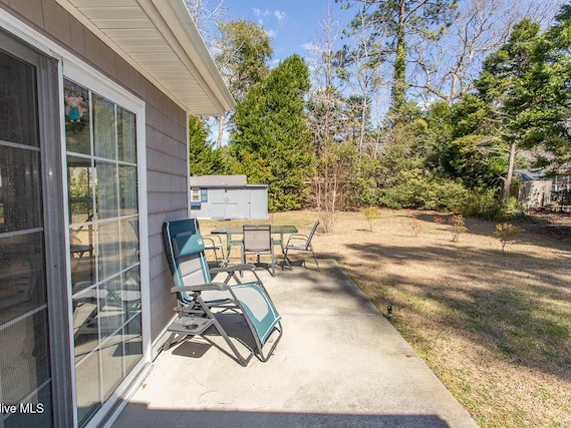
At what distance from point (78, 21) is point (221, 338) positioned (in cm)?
269

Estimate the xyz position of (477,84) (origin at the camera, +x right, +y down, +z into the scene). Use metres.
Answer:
(8.73, -5.91, 15.58)

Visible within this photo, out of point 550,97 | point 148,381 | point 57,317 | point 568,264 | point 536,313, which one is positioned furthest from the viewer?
point 550,97

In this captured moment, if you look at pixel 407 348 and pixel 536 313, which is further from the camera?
pixel 536 313

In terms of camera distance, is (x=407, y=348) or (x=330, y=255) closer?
(x=407, y=348)

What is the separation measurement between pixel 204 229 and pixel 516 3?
71.9 ft

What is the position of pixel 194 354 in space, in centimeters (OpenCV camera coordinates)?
(-79, 121, 283)

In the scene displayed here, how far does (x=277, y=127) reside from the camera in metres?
19.1

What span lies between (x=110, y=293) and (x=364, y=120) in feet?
70.8

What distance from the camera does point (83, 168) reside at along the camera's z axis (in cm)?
175

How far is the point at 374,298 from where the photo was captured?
4.60 meters

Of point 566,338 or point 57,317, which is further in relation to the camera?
point 566,338

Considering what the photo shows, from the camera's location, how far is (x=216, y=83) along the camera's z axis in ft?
10.0

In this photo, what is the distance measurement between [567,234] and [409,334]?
10.3m

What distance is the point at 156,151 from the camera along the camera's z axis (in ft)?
9.49

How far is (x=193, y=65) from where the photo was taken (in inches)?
99.4

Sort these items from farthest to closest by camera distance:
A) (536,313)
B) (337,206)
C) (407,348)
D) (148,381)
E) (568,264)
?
(337,206), (568,264), (536,313), (407,348), (148,381)

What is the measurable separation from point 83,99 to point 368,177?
19.2 meters

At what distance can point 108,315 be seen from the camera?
2.02 meters

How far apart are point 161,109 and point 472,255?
7.35 m

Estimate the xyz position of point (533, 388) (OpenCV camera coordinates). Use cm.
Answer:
(184, 130, 256)

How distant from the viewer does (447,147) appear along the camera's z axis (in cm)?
1827

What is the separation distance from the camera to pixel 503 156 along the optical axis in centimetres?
1551
